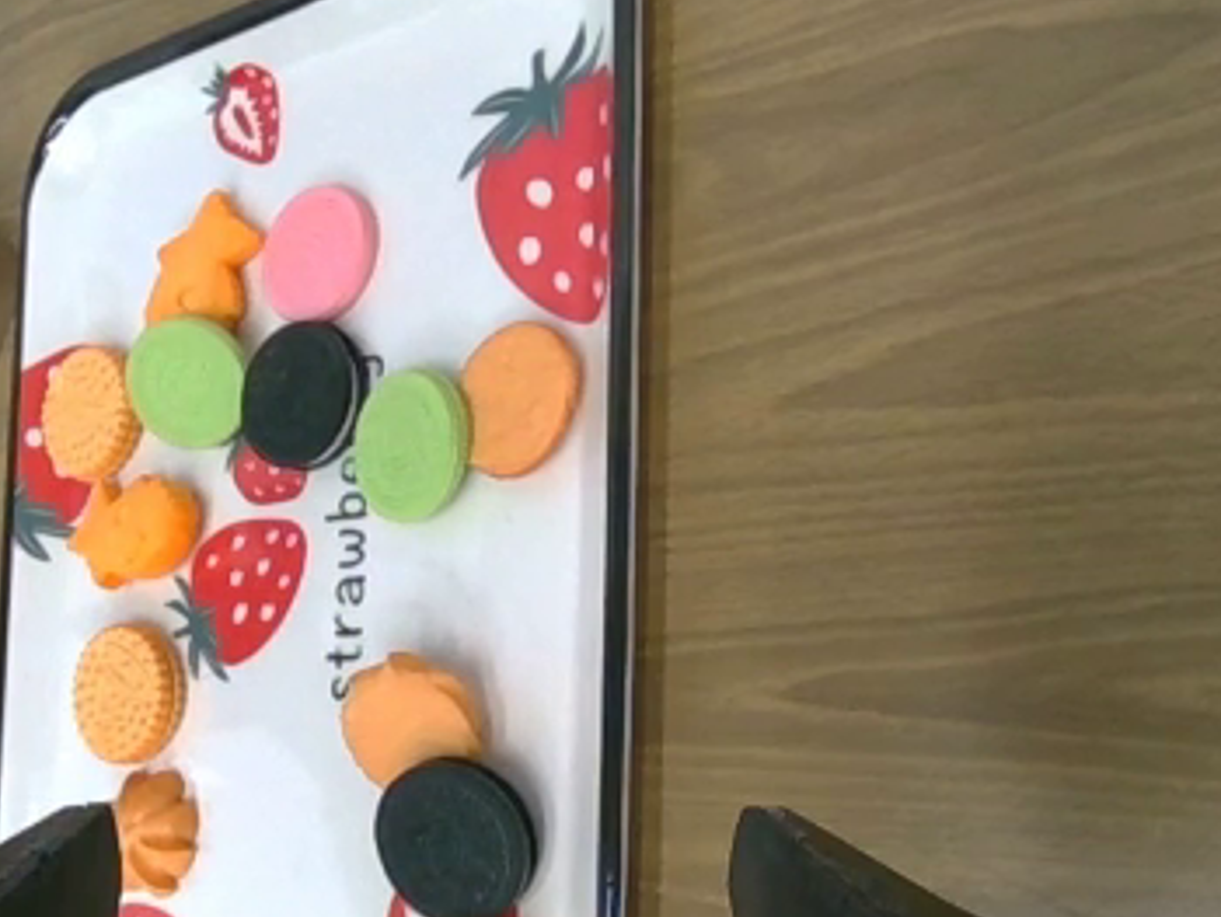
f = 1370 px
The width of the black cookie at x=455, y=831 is 46 millimetres.
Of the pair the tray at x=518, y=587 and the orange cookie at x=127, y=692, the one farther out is the orange cookie.
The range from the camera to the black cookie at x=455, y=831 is 363 millimetres.
